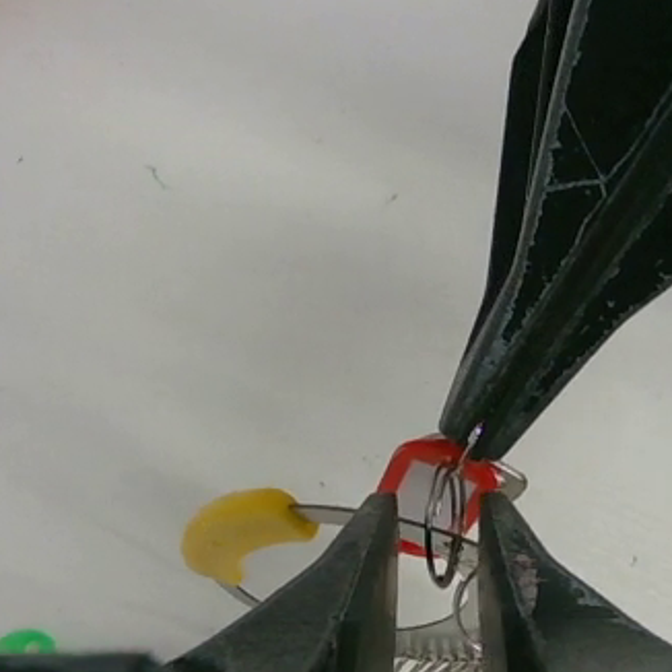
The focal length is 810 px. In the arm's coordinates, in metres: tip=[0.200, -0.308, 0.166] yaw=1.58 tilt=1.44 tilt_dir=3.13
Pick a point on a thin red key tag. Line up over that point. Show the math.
Thin red key tag: pixel (419, 458)
Where the gripper would land: (431, 516)
Error right in the picture ~ -0.003 m
Error up in the picture ~ 0.010 m
Picture right, in the arm's axes = (cos(yaw), sin(yaw)) = (cos(1.58), sin(1.58)) = (-0.009, 1.000)
Picture up, in the arm's axes = (-sin(yaw), cos(yaw)) = (-1.000, -0.009)
Move = error right * picture right + error up * picture up = -0.003 * (-0.009, 1.000) + 0.010 * (-1.000, -0.009) = (-0.010, -0.003) m
New position = tip + move = (0.200, -0.308) + (-0.010, -0.003) = (0.190, -0.311) m
Length of the move = sqrt((-0.010)**2 + (-0.003)**2) = 0.010 m
Lined up before the move (within 0.02 m)? 0.010 < 0.02, so yes
